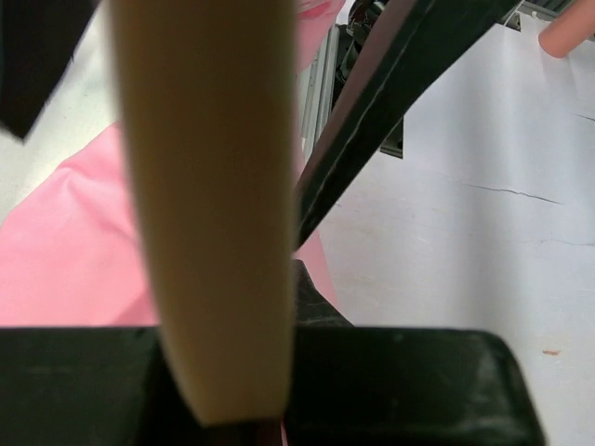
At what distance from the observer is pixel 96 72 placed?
43.8cm

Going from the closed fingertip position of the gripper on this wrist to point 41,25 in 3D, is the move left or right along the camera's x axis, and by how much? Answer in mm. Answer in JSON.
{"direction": "left", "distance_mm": 48}

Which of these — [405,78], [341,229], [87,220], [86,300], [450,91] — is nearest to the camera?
[405,78]

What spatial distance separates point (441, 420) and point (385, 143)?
0.516m

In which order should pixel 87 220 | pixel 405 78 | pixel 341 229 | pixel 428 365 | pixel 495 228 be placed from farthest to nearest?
1. pixel 495 228
2. pixel 341 229
3. pixel 87 220
4. pixel 405 78
5. pixel 428 365

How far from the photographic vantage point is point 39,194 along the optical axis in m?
0.375

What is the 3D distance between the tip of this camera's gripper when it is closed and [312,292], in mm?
46

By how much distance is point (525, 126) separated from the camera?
1.967 ft

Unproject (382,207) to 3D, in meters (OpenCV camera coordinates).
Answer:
(0.119, -0.024, 0.472)

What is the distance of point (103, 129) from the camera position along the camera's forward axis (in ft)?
1.363

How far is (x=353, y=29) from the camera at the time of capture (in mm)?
436

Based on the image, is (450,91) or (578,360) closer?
(578,360)

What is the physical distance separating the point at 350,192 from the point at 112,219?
280 millimetres

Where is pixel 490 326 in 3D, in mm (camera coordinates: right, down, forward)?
(252, 126, 455)

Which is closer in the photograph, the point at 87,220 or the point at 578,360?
the point at 87,220

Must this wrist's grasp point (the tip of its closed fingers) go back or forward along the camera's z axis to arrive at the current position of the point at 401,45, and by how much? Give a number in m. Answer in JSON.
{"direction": "back", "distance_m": 0.086}

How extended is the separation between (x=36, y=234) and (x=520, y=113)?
71.5 centimetres

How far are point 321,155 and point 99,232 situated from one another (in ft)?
1.203

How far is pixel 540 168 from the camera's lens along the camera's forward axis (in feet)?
1.891

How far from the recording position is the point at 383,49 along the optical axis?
66mm

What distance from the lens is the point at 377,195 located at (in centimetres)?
47.6

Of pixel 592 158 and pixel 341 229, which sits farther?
pixel 592 158

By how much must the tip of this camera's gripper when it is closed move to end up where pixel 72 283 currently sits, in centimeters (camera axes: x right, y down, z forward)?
(-21.1, 4.0, 20.8)

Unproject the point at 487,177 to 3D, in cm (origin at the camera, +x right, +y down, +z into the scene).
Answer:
(29.4, -7.3, 54.0)

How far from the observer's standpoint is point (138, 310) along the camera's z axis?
14.09 inches

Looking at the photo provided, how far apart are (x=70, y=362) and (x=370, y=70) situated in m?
0.066
